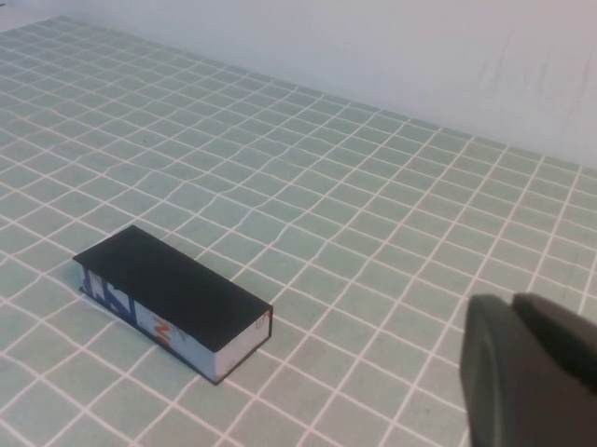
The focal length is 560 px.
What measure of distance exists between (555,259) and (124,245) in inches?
16.68

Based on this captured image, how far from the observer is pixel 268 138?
2.488 ft

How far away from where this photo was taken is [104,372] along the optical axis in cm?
42.9

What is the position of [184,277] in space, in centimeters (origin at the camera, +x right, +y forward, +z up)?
(-9.2, 46.3, -3.5)

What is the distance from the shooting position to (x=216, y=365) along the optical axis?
0.411 meters

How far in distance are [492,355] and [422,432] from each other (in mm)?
343

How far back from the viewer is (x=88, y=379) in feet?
1.389

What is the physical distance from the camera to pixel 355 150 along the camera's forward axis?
0.746 meters

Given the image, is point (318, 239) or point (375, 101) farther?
point (375, 101)

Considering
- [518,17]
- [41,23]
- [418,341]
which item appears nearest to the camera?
[418,341]

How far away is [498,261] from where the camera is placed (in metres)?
0.575

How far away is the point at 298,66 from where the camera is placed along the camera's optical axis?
0.880 metres

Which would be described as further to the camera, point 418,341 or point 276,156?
point 276,156

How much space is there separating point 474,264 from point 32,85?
673 millimetres

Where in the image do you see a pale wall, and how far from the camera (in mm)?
(420,56), 777 mm

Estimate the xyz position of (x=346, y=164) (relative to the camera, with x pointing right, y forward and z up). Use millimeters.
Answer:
(63, 715, 90)

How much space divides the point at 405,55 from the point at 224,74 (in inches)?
11.76

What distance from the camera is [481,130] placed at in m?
0.782
